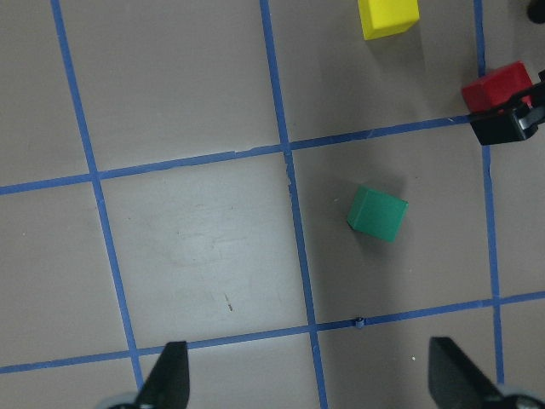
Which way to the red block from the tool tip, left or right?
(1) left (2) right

(2) right

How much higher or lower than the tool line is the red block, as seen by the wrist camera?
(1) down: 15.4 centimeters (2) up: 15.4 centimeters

(2) up: 15.4 centimeters

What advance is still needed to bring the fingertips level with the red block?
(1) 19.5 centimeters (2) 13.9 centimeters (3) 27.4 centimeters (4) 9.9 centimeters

(3) 27.4 centimeters

